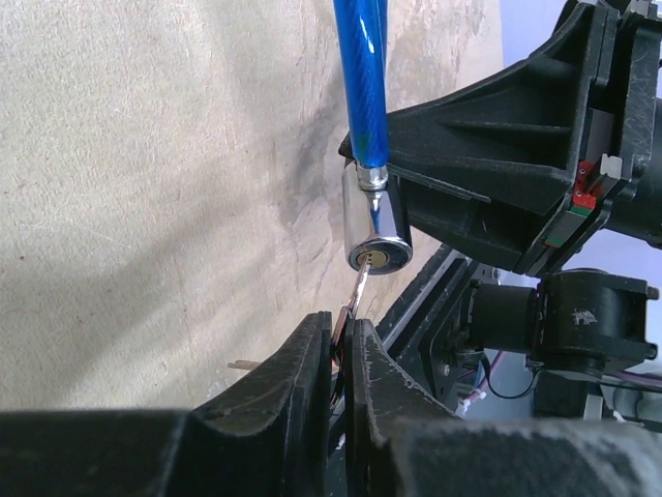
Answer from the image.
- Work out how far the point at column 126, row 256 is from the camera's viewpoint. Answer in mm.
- 153 millimeters
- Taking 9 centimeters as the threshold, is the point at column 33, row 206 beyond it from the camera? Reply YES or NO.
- YES
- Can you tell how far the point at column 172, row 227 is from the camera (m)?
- 0.167 meters
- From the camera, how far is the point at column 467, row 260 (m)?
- 0.426 meters
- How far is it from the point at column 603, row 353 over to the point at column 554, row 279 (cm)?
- 7.1 centimeters
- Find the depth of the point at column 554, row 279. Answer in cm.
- 36.3 centimeters
